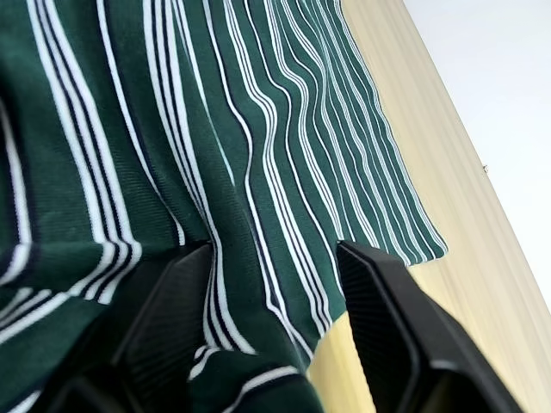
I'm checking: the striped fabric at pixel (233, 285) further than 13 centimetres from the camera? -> No.
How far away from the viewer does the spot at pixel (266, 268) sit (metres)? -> 0.110 metres.
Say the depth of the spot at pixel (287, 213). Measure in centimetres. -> 13.0 centimetres.
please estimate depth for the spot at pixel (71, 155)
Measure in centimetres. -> 7.7 centimetres.
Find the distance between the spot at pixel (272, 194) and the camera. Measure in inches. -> 5.0 inches.
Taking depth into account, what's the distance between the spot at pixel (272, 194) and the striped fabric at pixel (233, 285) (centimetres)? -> 5.0 centimetres.
